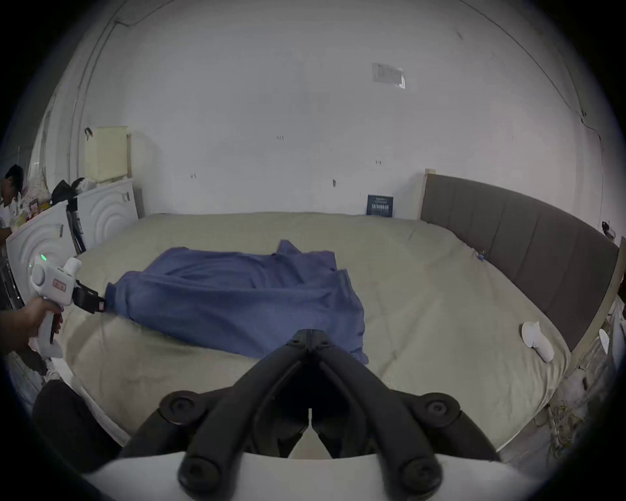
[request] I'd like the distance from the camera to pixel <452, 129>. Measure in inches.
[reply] Looks like 34.0 in.
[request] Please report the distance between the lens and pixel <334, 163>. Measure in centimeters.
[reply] Its depth is about 104.4 cm.
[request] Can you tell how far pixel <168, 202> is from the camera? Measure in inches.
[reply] Depth: 45.0 in.
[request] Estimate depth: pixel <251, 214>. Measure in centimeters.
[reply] It's roughly 105.4 cm from the lens.
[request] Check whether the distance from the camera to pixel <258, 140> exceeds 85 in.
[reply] No.
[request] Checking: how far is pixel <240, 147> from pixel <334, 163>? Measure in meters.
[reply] Around 0.602 m.
